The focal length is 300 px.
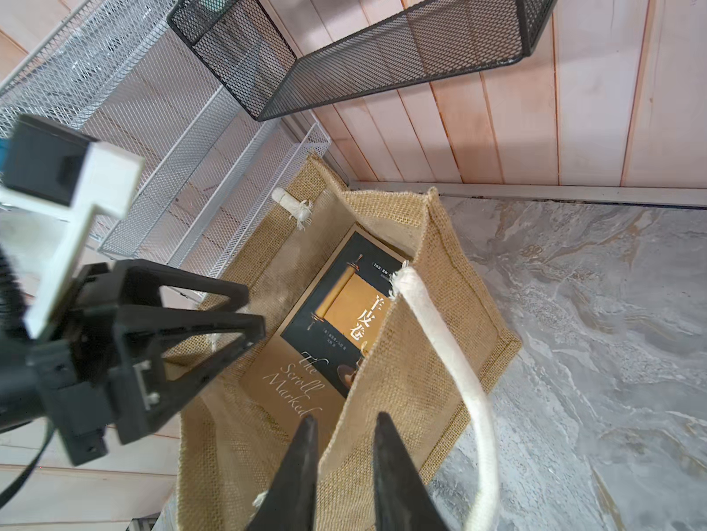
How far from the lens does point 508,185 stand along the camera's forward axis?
0.446 metres

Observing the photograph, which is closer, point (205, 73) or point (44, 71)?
point (44, 71)

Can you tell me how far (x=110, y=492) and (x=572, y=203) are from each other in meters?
0.816

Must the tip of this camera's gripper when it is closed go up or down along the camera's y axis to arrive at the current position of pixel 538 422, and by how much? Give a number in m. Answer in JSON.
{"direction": "down", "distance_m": 0.092}

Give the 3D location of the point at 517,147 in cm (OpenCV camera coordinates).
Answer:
(22.3, -15.1, 40.8)

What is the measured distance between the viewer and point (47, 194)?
13.1cm

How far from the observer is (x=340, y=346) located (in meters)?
0.279

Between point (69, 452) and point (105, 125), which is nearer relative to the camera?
point (69, 452)

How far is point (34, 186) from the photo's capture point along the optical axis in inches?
5.11

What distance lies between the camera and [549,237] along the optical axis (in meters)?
0.368

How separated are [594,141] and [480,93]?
143 millimetres

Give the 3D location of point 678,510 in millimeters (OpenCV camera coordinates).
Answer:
(241, 169, 227)

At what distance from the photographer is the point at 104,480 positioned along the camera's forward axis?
19.20 inches

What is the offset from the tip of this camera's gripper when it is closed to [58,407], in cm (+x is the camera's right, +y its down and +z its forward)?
(-13.5, 1.1, 3.9)

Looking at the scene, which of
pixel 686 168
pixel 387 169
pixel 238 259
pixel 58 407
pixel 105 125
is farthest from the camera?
pixel 387 169

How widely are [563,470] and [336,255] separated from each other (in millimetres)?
274

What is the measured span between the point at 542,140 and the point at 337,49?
28.1 centimetres

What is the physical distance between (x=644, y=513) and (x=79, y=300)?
40.4cm

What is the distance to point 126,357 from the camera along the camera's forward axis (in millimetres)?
138

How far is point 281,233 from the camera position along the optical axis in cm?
28.5

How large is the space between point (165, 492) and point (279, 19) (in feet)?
2.581

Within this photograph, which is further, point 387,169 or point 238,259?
point 387,169

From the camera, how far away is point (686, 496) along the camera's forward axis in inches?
8.97

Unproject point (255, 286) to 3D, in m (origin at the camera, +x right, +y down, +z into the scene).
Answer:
(-0.094, 0.019, 0.283)

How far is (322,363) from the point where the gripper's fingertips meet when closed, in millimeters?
189

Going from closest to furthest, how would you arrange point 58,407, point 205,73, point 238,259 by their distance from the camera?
point 58,407 < point 238,259 < point 205,73

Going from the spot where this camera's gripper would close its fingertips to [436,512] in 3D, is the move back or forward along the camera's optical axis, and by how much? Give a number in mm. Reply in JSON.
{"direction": "back", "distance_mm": 35}
